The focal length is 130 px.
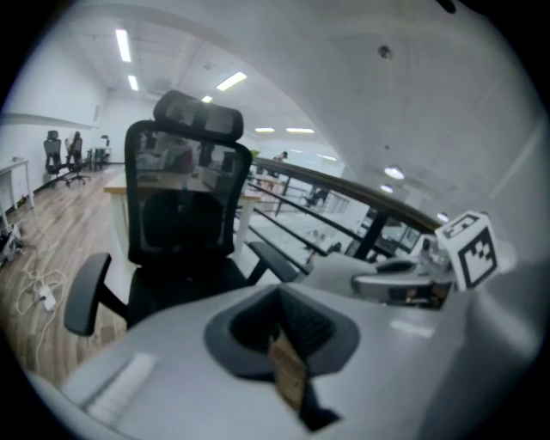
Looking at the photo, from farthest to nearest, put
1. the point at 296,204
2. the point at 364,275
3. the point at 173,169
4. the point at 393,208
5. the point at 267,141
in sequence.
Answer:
the point at 267,141 → the point at 296,204 → the point at 393,208 → the point at 173,169 → the point at 364,275

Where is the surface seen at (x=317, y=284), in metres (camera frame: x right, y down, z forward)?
(0.065, 0.102, 0.187)

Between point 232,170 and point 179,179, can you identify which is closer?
point 179,179

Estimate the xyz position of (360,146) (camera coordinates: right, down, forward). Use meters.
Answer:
(2.581, -2.262, 3.232)

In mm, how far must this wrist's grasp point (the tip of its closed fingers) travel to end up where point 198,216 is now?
495

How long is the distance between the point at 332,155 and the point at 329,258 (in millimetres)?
5150

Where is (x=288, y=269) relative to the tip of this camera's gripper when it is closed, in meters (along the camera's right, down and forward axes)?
(0.033, 0.118, 0.317)

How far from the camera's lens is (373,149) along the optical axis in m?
3.20

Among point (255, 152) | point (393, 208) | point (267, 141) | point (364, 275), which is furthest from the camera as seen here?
point (267, 141)

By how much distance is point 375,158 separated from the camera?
3.67 m

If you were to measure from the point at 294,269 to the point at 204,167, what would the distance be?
52.4 cm

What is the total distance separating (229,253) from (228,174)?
399 mm

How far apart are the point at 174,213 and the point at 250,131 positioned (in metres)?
6.62

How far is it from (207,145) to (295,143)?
17.732 feet

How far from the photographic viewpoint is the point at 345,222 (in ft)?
15.61

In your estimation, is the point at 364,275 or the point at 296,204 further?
the point at 296,204

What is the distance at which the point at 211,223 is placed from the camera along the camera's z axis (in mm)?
520

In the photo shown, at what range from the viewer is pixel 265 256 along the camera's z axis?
1.508 feet

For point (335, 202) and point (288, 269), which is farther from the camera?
point (335, 202)

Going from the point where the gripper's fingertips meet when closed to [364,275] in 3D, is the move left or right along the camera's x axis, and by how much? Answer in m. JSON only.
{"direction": "right", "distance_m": 0.117}

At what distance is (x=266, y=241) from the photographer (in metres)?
0.98

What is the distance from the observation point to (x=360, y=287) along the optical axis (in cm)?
15.1

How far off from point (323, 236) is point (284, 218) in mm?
1827

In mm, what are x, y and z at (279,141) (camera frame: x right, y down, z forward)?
(145, -3541, 5264)

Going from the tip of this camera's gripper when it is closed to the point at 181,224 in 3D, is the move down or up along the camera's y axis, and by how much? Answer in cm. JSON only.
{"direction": "up", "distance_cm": 3.4}

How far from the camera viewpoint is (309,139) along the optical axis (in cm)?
436.6

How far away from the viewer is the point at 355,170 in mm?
4564
